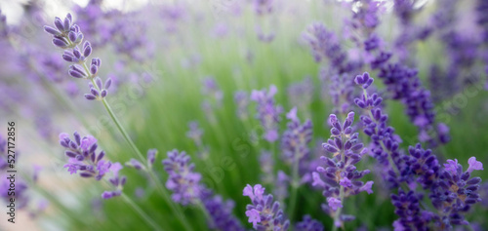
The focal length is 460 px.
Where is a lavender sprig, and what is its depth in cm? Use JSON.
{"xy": [341, 169], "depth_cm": 19.4}
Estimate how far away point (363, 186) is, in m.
0.202
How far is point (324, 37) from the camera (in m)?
0.278
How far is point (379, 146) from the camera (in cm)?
21.1
